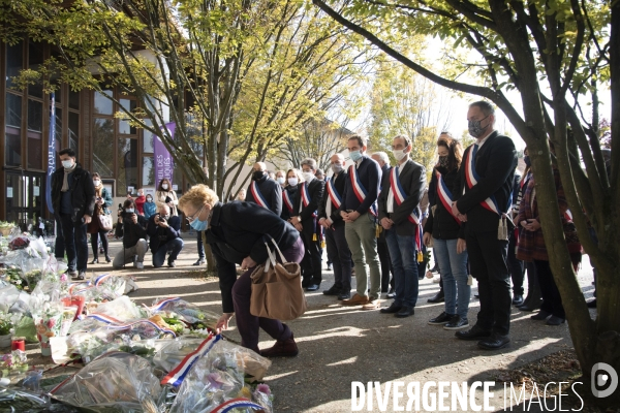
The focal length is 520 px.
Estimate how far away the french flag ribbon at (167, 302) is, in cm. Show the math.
Edges: (155, 310), (178, 297)
Actual size ≈ 30.4 cm
Size in the image = sqrt((178 - 155)^2 + (310 - 297)^2) = 26 px
Distance from the camera = focal length * actual size / size in the image = 520 * 30.4 / 26 = 608.0 cm
